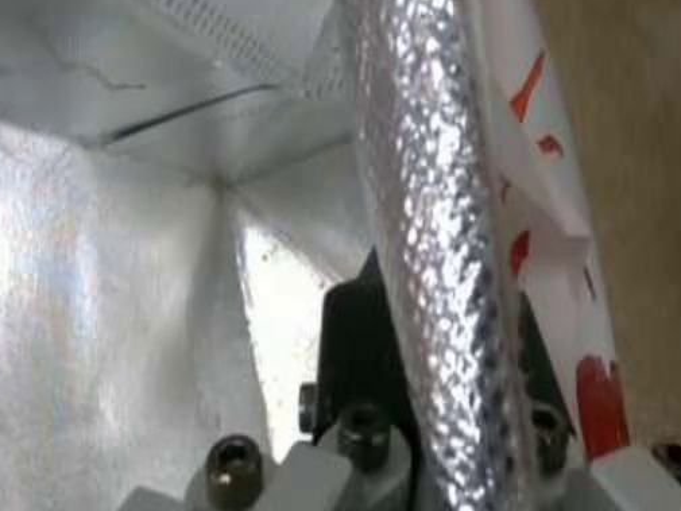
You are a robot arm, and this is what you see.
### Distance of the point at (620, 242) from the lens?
74.2 centimeters

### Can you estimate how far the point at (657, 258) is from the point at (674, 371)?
10.7 centimeters

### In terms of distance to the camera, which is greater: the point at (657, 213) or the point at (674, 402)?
The point at (657, 213)

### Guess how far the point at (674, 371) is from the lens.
66.7 centimeters

